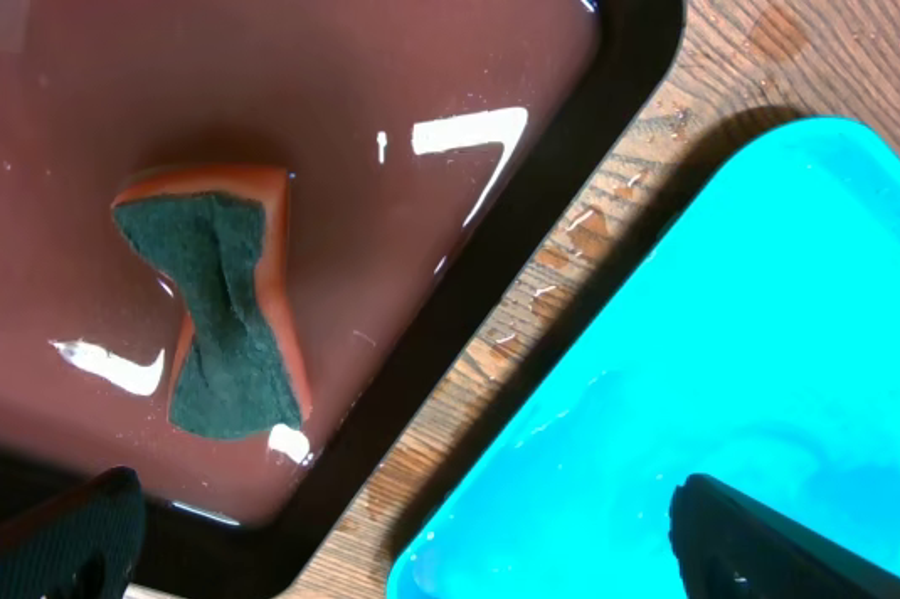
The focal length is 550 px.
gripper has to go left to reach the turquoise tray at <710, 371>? no
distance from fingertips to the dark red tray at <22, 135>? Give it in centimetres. 17 centimetres
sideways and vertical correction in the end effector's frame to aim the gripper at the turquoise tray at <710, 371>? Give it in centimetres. right 14 centimetres / down 7 centimetres
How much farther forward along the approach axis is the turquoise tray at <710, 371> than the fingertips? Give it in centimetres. 14 centimetres
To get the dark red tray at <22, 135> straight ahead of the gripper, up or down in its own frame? up
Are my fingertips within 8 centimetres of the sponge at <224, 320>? no
